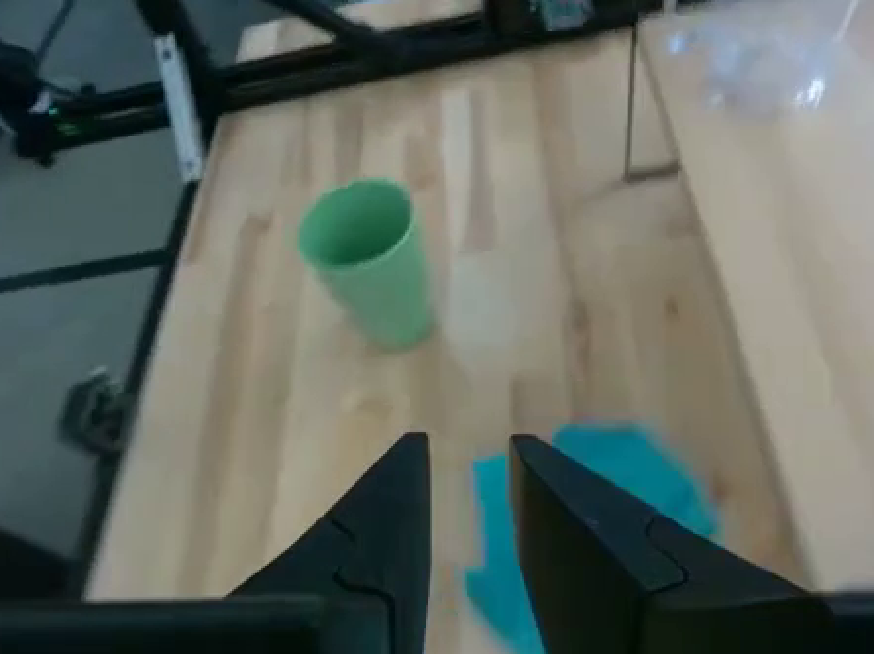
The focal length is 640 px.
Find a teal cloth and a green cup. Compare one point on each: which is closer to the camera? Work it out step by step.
Teal cloth: at (615, 450), depth ≈ 38.6 cm
Green cup: at (358, 226), depth ≈ 48.1 cm
Depths: 38.6 < 48.1
Answer: teal cloth
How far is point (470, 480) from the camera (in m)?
0.446
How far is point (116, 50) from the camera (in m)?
2.574
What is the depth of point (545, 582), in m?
0.088
